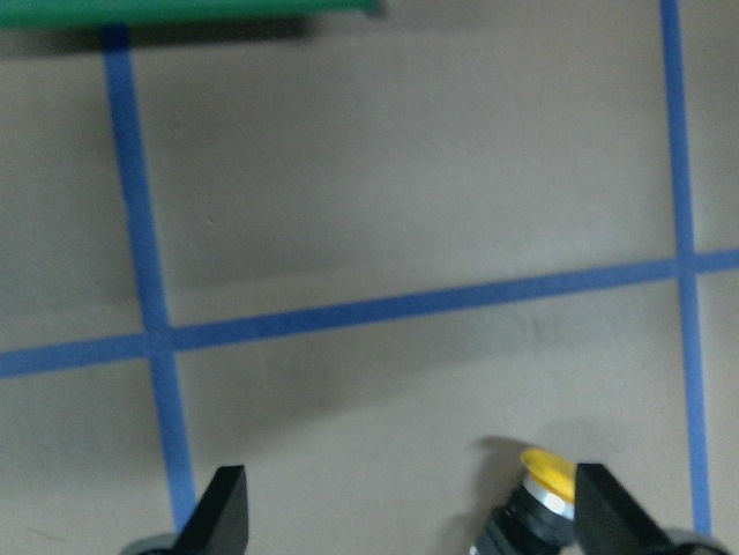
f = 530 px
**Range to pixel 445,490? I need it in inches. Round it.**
9 inches

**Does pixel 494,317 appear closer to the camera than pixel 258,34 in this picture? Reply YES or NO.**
NO

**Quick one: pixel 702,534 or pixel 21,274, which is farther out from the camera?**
pixel 702,534

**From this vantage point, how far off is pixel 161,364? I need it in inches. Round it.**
8 inches

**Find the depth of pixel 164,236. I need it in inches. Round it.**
8 inches

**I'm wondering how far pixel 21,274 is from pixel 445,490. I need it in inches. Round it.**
8 inches

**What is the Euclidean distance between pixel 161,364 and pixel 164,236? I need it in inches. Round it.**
2 inches

